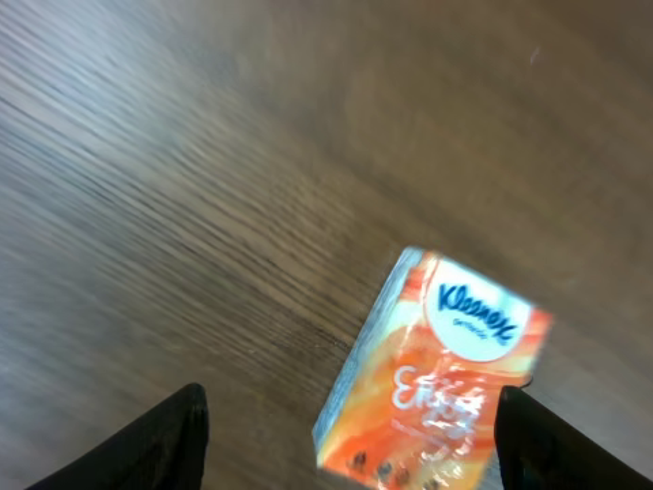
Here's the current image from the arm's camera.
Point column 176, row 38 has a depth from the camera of 6.1 in.
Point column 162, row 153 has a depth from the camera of 6.0 in.
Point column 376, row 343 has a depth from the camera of 5.2 in.
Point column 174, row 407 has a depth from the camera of 3.2 in.
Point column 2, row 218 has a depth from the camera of 5.8 in.
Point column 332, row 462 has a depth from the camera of 5.2 in.
